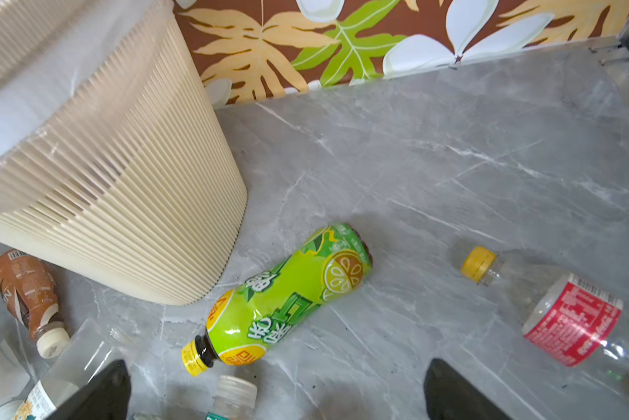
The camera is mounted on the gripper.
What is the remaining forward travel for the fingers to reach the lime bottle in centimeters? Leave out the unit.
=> 14.8
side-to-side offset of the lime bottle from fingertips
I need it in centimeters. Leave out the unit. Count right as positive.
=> 1.2
